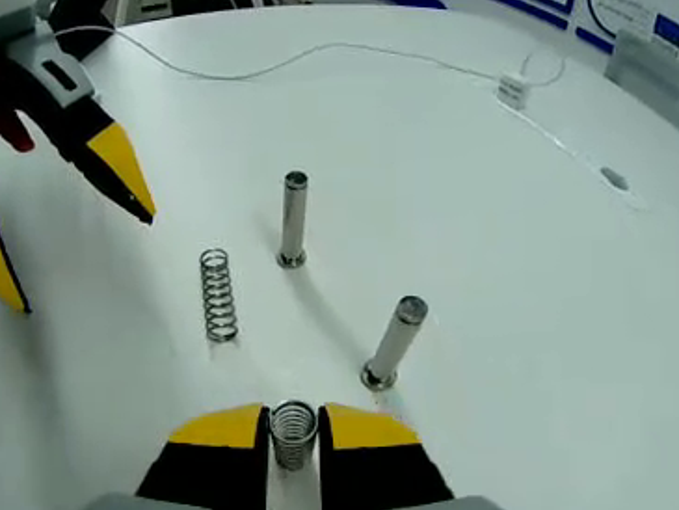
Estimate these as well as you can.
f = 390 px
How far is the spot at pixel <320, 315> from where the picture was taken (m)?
0.204 metres

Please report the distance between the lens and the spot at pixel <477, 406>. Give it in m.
0.178 metres

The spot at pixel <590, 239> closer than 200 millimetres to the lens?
No

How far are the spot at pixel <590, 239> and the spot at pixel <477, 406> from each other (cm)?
19.6 centimetres

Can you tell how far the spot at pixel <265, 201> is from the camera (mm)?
260 millimetres

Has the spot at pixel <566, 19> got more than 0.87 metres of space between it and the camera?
Yes

